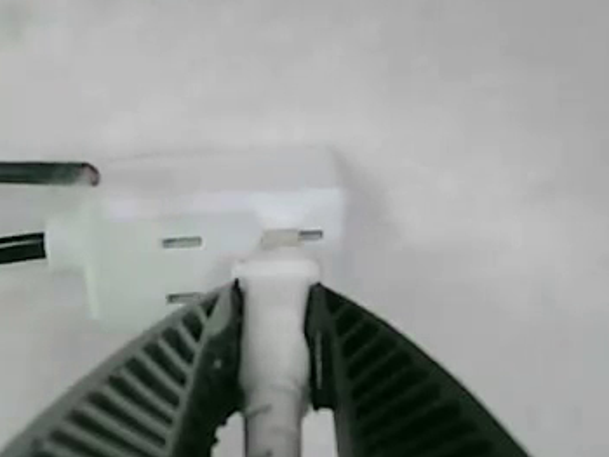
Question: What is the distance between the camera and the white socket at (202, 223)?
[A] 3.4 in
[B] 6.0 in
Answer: [B]

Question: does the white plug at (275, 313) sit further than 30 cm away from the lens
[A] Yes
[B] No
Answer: [B]

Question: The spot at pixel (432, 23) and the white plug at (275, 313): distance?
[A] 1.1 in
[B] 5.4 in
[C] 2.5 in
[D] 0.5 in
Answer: [C]

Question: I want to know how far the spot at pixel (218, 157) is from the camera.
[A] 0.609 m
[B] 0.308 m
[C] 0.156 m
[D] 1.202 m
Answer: [C]

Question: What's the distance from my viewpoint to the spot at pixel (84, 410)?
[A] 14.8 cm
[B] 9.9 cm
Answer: [B]

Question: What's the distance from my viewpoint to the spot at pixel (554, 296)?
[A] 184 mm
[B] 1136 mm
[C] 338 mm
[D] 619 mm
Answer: [A]

